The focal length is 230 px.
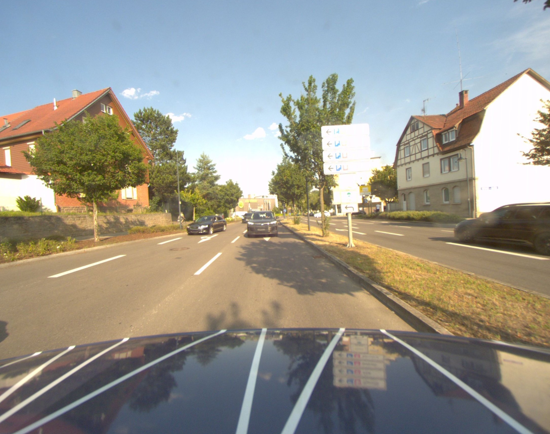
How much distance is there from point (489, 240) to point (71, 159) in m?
17.4

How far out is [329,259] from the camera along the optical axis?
23.3ft

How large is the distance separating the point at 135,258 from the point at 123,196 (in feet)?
63.2

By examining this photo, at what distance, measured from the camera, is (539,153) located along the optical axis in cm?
1289

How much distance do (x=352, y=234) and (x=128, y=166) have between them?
13928mm

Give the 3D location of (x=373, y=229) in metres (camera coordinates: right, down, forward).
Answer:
(7.47, 0.92, 18.12)

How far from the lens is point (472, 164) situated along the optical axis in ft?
67.9

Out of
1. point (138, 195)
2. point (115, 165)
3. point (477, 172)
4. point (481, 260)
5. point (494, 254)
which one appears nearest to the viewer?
point (481, 260)

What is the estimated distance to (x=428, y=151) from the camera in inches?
1007

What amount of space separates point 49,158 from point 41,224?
298 inches

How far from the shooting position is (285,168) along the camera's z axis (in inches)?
837

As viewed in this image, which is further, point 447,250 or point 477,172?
point 477,172

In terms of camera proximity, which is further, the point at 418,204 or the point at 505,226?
the point at 418,204

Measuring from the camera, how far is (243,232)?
1914 centimetres

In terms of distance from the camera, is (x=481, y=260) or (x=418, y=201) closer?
(x=481, y=260)

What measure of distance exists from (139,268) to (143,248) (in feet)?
16.2

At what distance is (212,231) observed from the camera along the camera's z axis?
56.6 feet

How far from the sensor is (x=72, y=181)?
35.3ft

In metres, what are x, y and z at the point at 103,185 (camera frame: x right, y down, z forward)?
(-9.14, -1.65, 11.77)

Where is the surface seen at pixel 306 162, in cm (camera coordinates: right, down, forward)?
(146, -262, 1101)

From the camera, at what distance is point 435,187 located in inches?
987

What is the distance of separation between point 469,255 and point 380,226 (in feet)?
45.5

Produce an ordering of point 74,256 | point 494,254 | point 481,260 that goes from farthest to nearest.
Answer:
point 74,256 > point 494,254 > point 481,260
